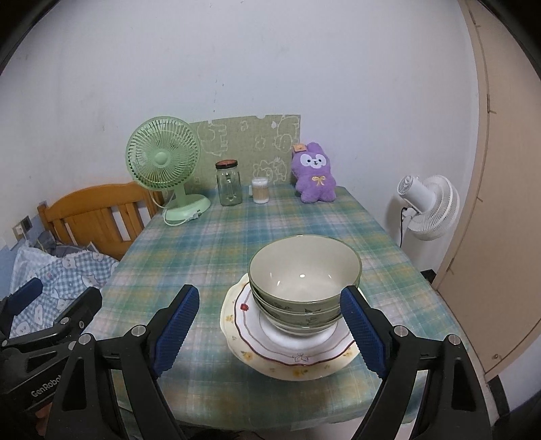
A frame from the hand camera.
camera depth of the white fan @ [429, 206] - 637 millimeters
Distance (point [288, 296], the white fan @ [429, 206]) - 746 millimeters
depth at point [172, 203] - 672 millimeters
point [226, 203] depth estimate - 672 millimeters
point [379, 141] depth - 703 millimeters
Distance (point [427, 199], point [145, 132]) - 961 millimeters
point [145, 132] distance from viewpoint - 427 millimeters
